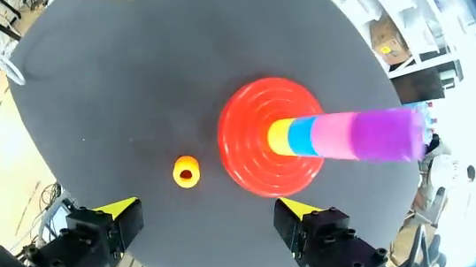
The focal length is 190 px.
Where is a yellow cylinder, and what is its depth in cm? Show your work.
Location: (186, 168)
Endpoints: (172, 171), (199, 171)
Apparent span = 199 − 172 = 27 px
Physical span ≈ 2.8 cm
Depth = focal length × physical span ÷ apparent span = 190 × 2.8 ÷ 27 = 19.7 cm
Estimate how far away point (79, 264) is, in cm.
3.8
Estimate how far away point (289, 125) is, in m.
0.195
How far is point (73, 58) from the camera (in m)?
0.223
